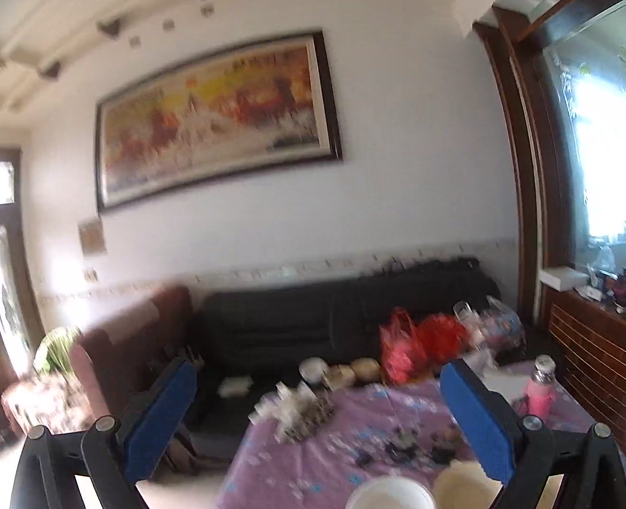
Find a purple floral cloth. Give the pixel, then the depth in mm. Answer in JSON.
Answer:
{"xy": [301, 467], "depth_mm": 516}

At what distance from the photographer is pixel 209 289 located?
1.900m

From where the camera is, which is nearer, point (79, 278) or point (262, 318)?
point (262, 318)

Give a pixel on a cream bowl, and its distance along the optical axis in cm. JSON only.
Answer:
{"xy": [466, 495], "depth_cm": 34.6}

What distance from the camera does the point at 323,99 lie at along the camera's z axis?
5.497 feet

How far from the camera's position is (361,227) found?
1.787 metres

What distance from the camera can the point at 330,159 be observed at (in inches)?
67.79

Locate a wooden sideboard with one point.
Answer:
[612, 372]

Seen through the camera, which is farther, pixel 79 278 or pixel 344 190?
pixel 79 278

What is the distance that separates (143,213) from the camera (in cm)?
185.6

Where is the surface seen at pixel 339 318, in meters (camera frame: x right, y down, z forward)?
(0.146, 0.351, 1.569)

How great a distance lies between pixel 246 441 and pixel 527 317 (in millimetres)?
1808

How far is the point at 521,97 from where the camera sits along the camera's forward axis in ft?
4.087

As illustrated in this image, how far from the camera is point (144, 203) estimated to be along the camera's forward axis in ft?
6.055

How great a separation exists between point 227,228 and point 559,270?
6.632 ft

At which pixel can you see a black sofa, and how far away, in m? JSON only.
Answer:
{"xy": [301, 316], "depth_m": 1.617}

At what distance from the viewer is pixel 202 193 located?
181.2 cm

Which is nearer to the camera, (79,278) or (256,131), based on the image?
(256,131)

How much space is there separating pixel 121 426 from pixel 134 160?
2.282 meters

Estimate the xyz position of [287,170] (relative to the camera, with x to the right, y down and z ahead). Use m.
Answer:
(-0.163, -0.528, 1.762)

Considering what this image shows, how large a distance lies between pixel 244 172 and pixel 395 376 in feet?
4.830
